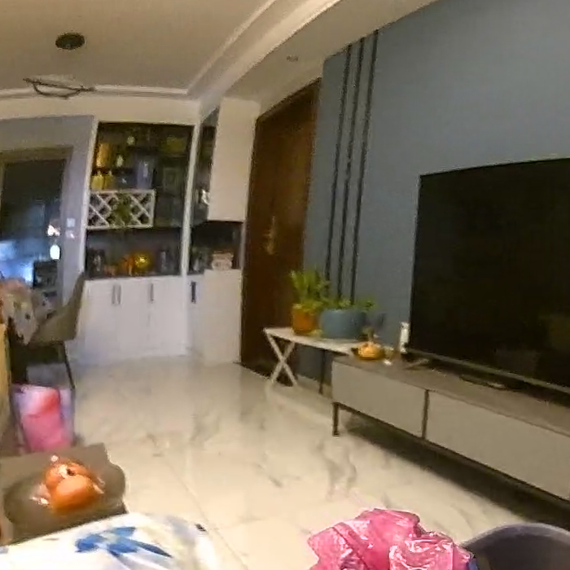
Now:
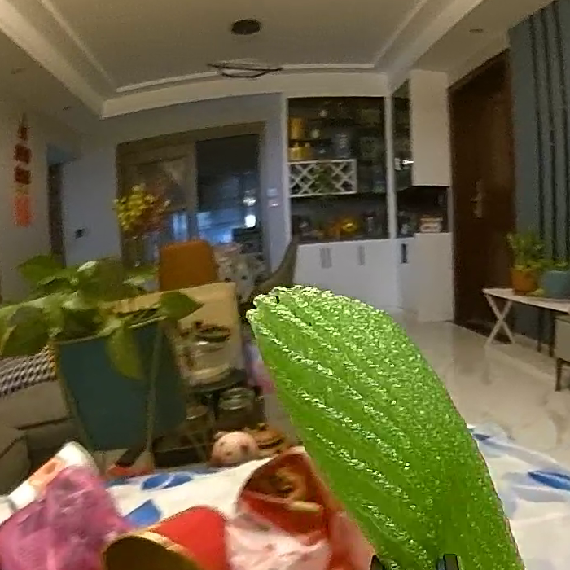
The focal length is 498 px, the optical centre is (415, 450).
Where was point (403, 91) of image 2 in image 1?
[212, 120]
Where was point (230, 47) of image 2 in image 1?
[52, 62]
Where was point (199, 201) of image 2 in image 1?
[1, 229]
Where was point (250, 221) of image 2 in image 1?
[54, 252]
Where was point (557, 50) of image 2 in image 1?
[368, 80]
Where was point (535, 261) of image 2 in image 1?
[316, 300]
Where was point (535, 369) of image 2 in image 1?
[314, 412]
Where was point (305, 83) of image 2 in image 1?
[118, 106]
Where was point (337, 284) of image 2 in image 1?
[124, 323]
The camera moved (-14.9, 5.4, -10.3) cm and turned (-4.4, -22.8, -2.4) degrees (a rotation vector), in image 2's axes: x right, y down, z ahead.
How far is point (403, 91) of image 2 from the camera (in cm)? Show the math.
Match in image 1: (212, 120)
Lens distortion: too large to triangulate
Depth by eye ≈ 390.7 cm
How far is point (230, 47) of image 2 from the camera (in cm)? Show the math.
Match in image 1: (52, 62)
Lens distortion: too large to triangulate
Depth by eye ≈ 288.0 cm
